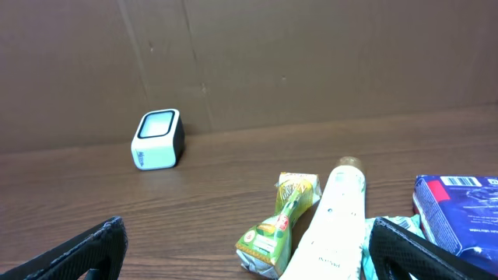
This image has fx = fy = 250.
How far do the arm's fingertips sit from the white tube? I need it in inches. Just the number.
7.7

